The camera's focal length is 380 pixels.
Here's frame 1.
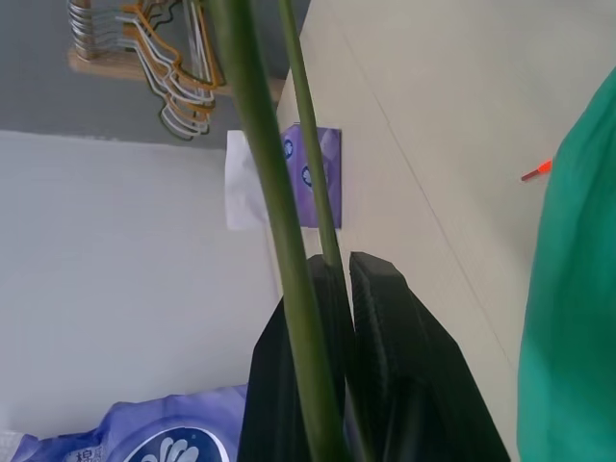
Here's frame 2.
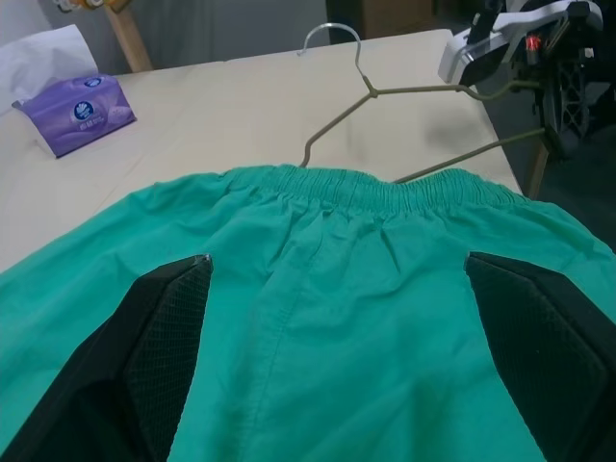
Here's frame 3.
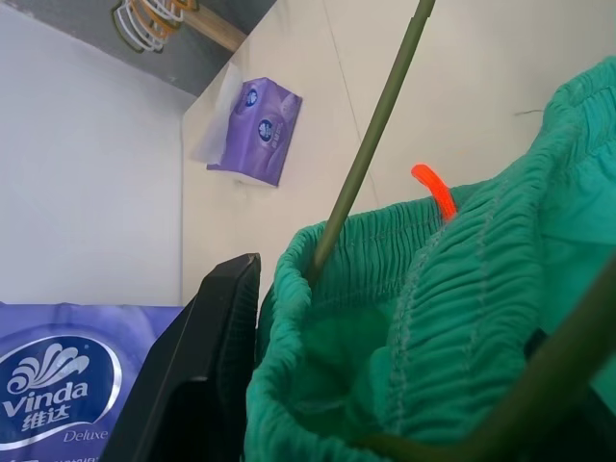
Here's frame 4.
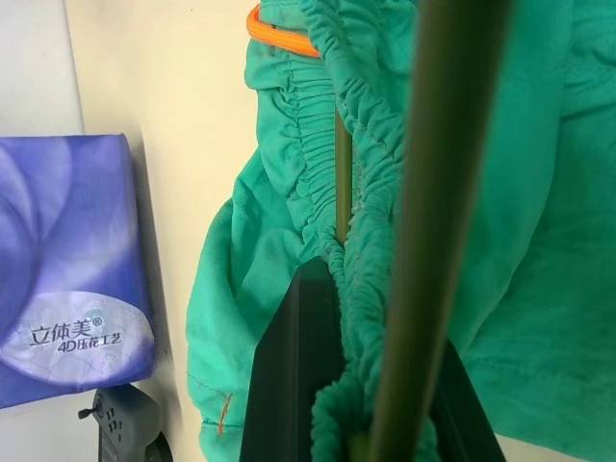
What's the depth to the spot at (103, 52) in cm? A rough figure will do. 48
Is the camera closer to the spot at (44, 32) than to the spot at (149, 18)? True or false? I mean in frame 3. false
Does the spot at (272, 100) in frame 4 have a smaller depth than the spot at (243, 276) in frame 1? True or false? true
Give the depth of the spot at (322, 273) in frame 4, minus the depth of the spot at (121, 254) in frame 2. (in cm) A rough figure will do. -18
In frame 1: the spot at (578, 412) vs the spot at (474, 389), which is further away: spot at (578, 412)
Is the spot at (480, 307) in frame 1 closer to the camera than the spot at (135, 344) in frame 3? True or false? true
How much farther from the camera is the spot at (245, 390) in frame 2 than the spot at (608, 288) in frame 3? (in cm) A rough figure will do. 9
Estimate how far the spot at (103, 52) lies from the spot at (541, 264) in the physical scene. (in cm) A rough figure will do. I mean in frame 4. 55
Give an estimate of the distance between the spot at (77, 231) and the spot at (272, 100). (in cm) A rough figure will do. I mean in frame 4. 30
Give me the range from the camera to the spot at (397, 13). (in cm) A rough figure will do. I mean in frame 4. 11
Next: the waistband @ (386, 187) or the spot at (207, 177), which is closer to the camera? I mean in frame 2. waistband @ (386, 187)
